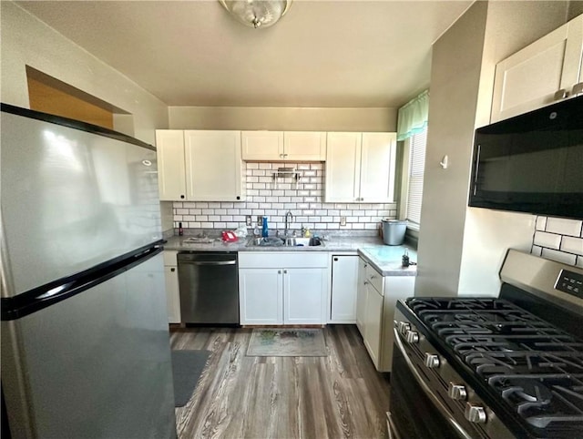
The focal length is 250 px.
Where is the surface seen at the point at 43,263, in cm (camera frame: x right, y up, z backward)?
(-68, -12, -68)

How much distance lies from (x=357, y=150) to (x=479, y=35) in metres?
1.62

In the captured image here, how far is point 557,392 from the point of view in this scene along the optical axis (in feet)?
2.24

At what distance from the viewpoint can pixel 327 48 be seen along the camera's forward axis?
1.66m

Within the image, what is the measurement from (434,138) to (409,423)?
152 cm

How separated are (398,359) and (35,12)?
8.64ft

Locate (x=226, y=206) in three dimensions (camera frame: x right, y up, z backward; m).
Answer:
(-0.81, 0.16, -3.09)

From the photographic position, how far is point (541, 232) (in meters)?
1.23

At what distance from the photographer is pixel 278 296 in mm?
2678

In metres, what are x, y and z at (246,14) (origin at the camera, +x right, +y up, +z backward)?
(-0.23, 1.03, -1.25)

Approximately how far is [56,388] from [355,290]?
2406mm

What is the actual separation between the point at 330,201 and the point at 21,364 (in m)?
2.61

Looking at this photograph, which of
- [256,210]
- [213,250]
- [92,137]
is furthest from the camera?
[256,210]

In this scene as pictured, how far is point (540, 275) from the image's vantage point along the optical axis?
3.67ft

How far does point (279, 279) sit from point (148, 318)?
63.4 inches

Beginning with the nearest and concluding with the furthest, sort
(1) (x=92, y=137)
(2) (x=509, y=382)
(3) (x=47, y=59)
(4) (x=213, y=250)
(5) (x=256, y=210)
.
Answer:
(2) (x=509, y=382), (1) (x=92, y=137), (3) (x=47, y=59), (4) (x=213, y=250), (5) (x=256, y=210)

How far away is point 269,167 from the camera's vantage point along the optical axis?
305cm

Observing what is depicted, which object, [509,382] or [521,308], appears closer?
[509,382]

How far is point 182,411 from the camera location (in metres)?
1.74

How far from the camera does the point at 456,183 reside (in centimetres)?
134

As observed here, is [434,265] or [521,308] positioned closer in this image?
[521,308]

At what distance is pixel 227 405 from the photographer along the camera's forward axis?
5.88 ft
